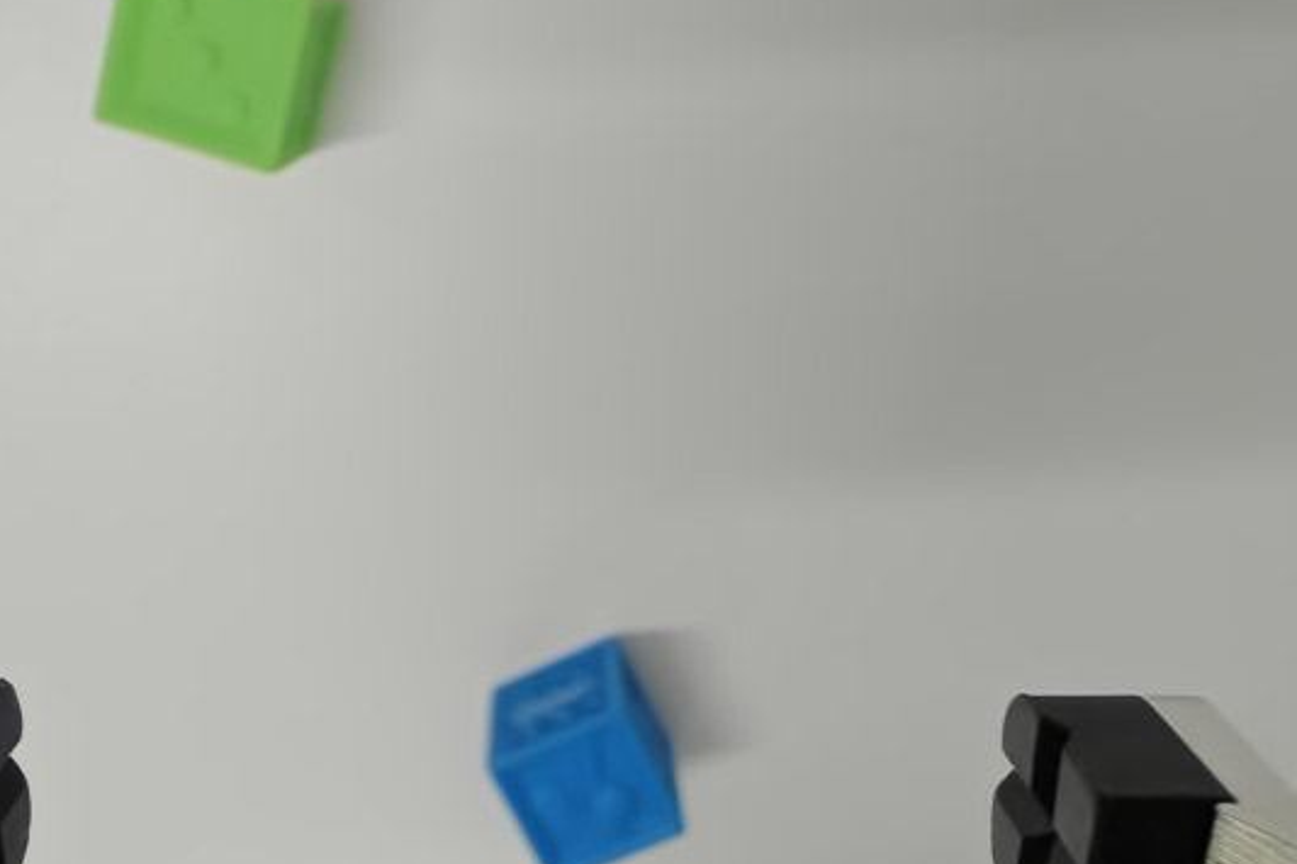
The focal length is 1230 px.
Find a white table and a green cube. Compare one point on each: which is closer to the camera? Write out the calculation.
White table: at (833, 295), depth ≈ 42.8 cm
Green cube: at (215, 52), depth ≈ 35.7 cm
Comparison: 35.7 < 42.8
Closer: green cube
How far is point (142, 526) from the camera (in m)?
0.458
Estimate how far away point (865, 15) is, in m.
0.401
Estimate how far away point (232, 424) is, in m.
0.446
